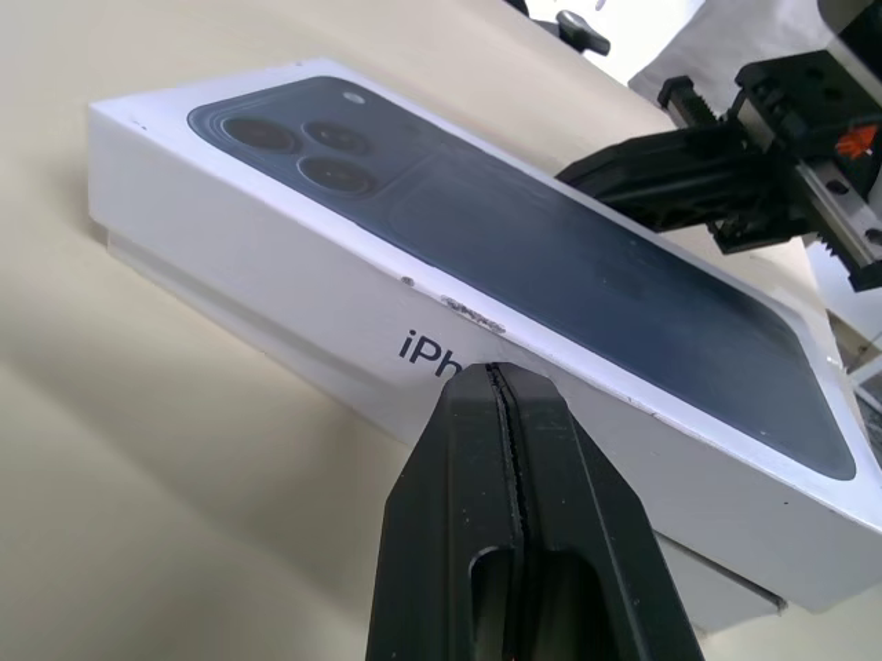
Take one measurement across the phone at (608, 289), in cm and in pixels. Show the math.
Actual size ≈ 15.8 cm
Edges: (246, 95), (829, 407)
Apparent size = sqrt((829 - 246)^2 + (407 - 95)^2) = 661 px
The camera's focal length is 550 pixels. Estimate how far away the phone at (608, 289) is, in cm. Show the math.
Distance = focal length * actual size / apparent size = 550 * 15.8 / 661 = 13.1 cm
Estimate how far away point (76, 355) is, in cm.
11.1
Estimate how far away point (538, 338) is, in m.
0.10
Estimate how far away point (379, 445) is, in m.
0.13
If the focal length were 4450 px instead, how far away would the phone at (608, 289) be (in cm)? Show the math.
Distance = focal length * actual size / apparent size = 4450 * 15.8 / 661 = 106.4 cm
